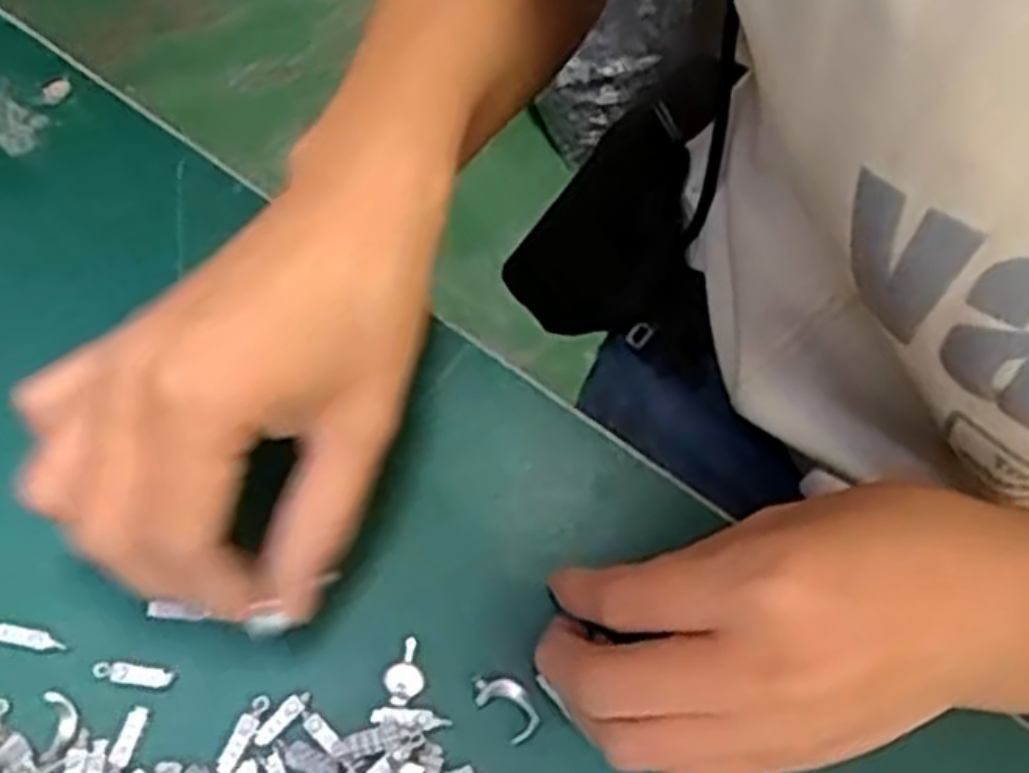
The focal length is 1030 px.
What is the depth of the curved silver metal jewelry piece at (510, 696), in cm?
28.3
